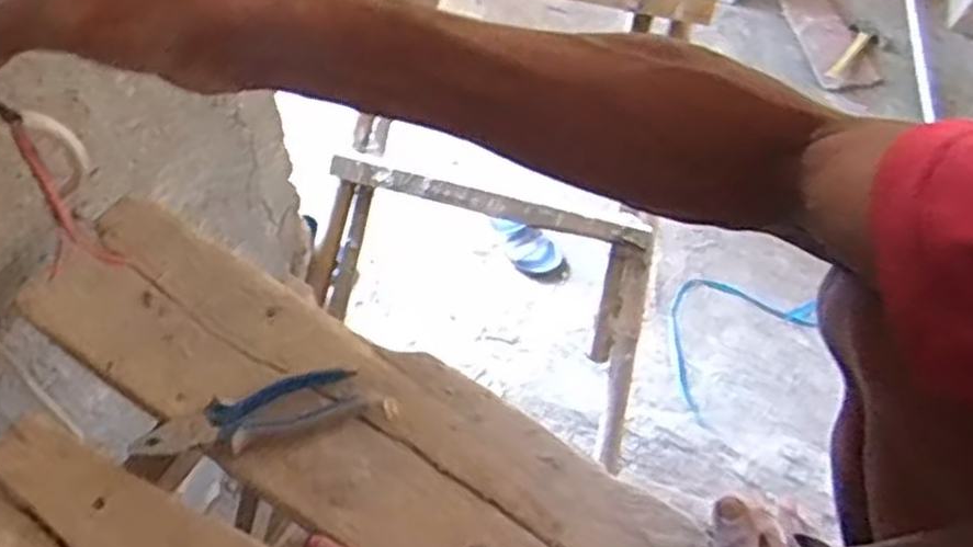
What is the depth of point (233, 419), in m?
0.699
